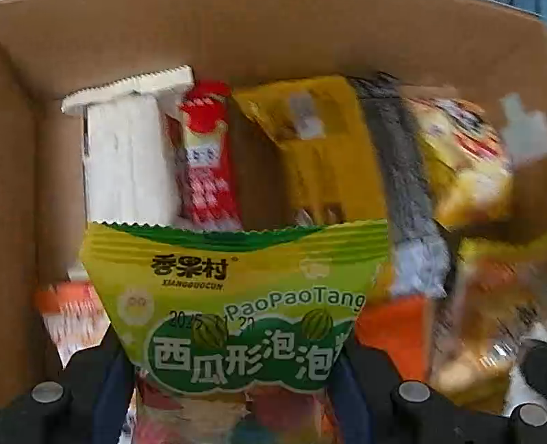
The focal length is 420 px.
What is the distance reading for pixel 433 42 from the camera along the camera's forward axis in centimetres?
23.7

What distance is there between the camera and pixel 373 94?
0.821 ft

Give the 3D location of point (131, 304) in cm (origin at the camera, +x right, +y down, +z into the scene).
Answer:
(-3.2, 1.9, 9.2)

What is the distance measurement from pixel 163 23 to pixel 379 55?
0.138 meters

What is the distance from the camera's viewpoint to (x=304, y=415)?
0.342 feet

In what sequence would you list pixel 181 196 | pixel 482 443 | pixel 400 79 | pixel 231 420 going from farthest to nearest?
pixel 400 79 → pixel 181 196 → pixel 231 420 → pixel 482 443

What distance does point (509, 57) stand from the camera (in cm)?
25.7

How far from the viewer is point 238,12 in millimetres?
186

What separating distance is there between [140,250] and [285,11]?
6.05 inches

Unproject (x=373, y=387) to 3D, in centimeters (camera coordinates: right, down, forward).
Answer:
(2.3, 3.7, 8.6)

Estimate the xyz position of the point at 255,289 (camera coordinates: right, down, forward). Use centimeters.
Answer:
(-0.4, 1.5, 9.1)

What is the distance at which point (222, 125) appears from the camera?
9.66 inches

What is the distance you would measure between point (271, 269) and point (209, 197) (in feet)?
0.500

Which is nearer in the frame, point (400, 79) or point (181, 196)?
point (181, 196)

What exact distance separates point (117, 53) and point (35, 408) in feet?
0.603

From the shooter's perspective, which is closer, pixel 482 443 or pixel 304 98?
pixel 482 443

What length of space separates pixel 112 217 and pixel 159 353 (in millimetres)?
123

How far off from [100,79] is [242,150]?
0.312 feet

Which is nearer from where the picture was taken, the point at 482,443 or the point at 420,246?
the point at 482,443

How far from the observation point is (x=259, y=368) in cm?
9.7

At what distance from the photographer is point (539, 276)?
233 mm

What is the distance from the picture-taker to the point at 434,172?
0.250 meters

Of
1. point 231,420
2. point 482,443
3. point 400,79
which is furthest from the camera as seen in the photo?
point 400,79
